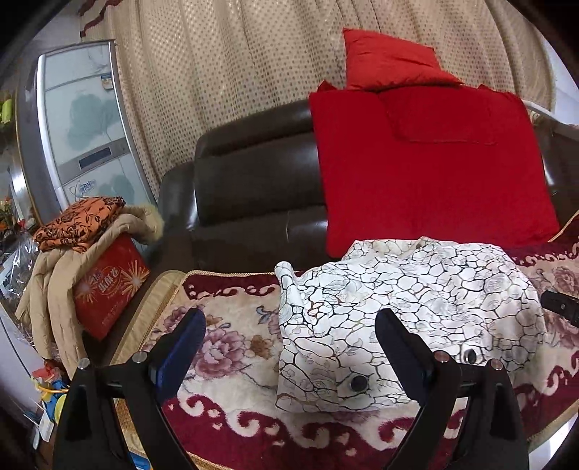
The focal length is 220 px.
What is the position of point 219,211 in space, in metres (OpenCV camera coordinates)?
(-0.237, -0.127, 0.730)

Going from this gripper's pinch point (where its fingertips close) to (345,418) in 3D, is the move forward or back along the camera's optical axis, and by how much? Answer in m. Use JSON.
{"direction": "forward", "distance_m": 0.102}

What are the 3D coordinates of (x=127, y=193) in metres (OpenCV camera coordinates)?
(-0.779, -0.267, 0.841)

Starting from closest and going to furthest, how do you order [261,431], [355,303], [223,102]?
[261,431] < [355,303] < [223,102]

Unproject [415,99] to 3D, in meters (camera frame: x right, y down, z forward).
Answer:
(0.386, -0.456, 0.482)

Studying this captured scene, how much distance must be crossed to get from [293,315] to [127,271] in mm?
503

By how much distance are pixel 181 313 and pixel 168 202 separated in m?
0.56

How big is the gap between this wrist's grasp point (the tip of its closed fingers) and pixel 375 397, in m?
0.21

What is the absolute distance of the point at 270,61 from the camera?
64.1 centimetres

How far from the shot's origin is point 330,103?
22.25 inches

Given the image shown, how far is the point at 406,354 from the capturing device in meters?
0.07

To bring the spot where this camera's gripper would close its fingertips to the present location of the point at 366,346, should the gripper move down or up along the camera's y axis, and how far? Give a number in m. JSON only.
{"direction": "down", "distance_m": 0.100}

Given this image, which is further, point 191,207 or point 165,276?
point 191,207

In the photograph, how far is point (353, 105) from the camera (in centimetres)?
54.9

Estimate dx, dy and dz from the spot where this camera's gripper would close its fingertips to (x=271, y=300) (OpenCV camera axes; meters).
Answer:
(-0.041, 0.087, 0.374)

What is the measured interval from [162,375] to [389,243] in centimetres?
55.3

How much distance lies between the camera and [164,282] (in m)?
0.61

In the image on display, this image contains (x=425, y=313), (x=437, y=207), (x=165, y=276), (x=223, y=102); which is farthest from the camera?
(x=223, y=102)

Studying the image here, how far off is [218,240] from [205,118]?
0.57 meters

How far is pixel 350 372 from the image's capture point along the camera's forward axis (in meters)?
0.25

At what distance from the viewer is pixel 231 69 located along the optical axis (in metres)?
0.67

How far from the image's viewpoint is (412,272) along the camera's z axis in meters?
0.38

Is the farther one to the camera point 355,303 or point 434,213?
point 434,213

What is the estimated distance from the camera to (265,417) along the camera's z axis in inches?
10.37

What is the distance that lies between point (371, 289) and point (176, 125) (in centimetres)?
103.6

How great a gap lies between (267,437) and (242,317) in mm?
279
